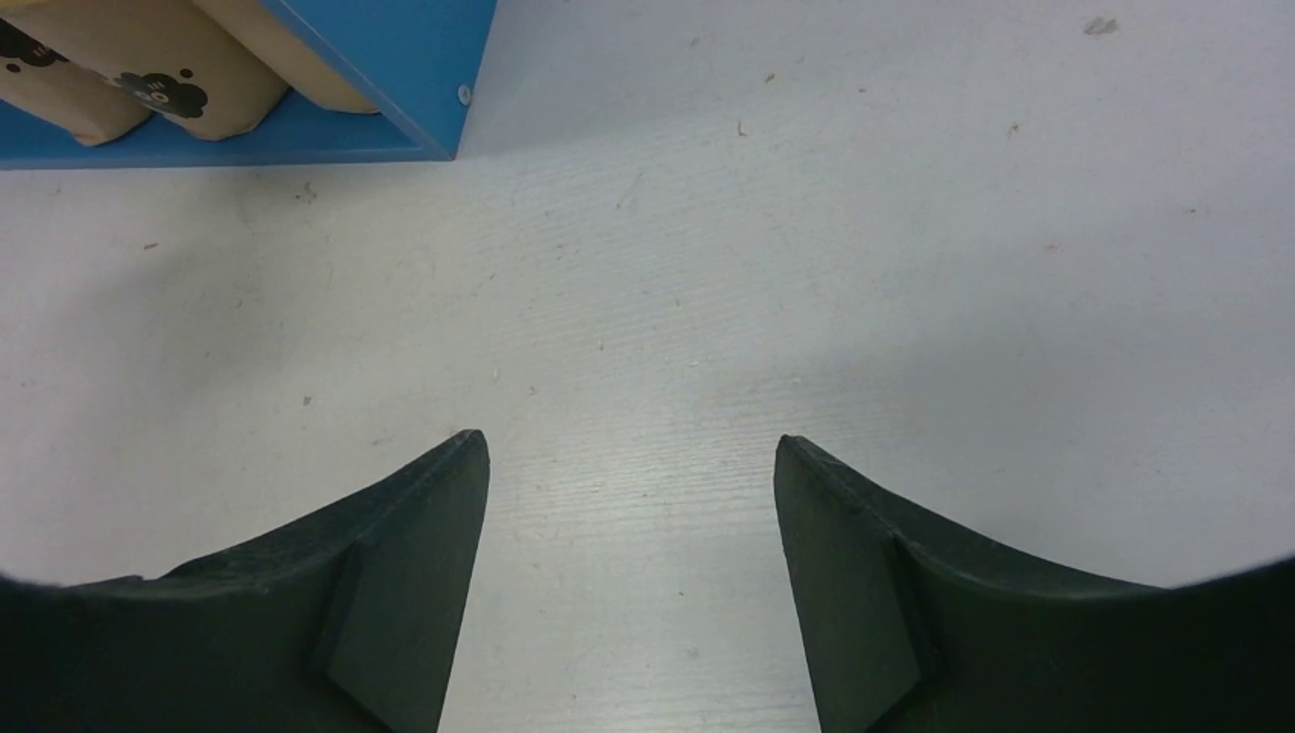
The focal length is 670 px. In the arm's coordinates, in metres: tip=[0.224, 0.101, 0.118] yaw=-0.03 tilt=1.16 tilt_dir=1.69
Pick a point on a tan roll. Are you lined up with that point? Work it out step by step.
Tan roll: at (145, 41)
Going straight down, the gripper lands at: (734, 488)
Offset right in the picture ≈ -0.275 m
Offset up in the picture ≈ 0.221 m
Picture right, in the arm's axes = (cos(yaw), sin(yaw)) = (cos(-0.03), sin(-0.03)) = (1.000, -0.030)
Picture up, in the arm's axes = (-sin(yaw), cos(yaw)) = (0.030, 1.000)
Move = offset right * picture right + offset up * picture up = -0.275 * (1.000, -0.030) + 0.221 * (0.030, 1.000) = (-0.268, 0.229) m
Goal = tip + move = (0.224, 0.101) + (-0.268, 0.229) = (-0.044, 0.330) m
Distance to move = sqrt((-0.268)^2 + 0.229^2) = 0.353 m
Lined up (within 0.02 m)? 0.353 >= 0.02, so no
